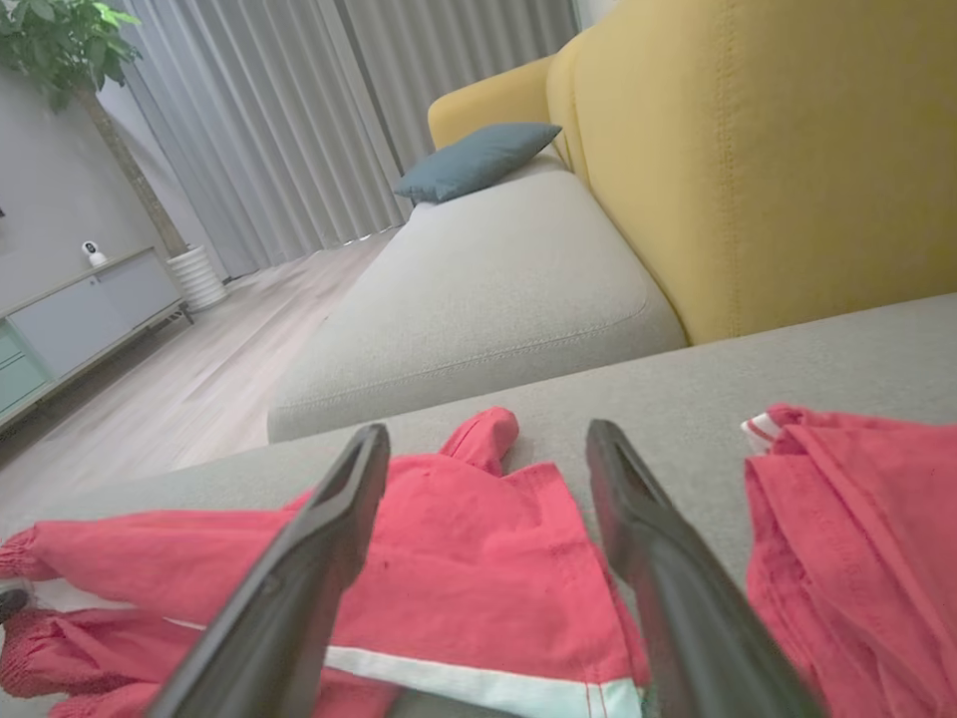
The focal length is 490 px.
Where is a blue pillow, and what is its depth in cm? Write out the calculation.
Pixel: (465, 166)
Edges: (408, 197), (549, 124)
Span in the image = √((549 − 408)² + (197 − 124)²) = 159 px
Actual span ≈ 53.0 cm
Distance = focal length × actual span / span in the image = 490 × 53.0 / 159 = 163.3 cm
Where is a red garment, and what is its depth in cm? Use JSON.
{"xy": [934, 576], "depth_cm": 14.6}
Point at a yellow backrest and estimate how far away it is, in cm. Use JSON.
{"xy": [810, 143], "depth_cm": 38.8}
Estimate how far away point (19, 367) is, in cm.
195.9
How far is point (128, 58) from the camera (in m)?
2.65
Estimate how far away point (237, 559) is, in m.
0.22
